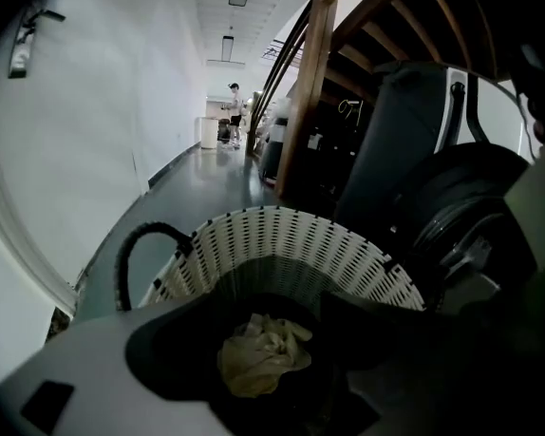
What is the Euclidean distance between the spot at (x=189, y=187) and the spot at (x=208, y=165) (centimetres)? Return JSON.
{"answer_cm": 82.3}
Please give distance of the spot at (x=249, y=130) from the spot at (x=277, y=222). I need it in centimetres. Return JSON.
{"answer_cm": 285.6}
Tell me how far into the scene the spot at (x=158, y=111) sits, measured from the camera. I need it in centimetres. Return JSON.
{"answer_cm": 98.2}
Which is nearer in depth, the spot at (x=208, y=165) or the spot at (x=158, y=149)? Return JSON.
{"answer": "spot at (x=158, y=149)"}
